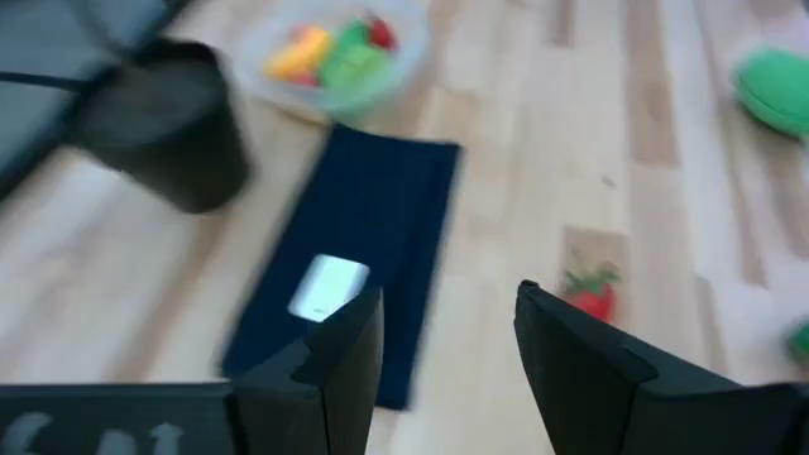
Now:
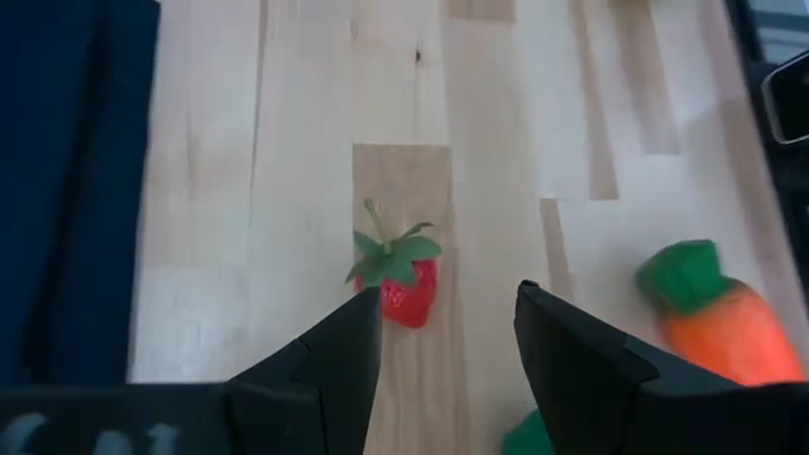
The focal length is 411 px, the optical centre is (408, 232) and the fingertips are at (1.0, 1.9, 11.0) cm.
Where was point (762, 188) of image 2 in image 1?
out of view
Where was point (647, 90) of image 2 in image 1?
[794, 213]
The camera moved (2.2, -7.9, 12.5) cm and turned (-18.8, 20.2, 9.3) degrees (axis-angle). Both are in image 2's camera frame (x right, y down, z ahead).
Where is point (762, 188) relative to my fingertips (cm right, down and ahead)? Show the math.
Match in image 1: out of view, so can't triangulate
Estimated depth ≈ 22.4 cm
Right of the camera ≈ 19.6 cm
Down from the camera ≈ -2.4 cm
From the fingertips = (right, down, depth) - fingertips = (19.6, -2.4, 22.4) - (1.0, 1.9, 11.0) = (18.6, -4.3, 11.4) cm
Between the fingers? no
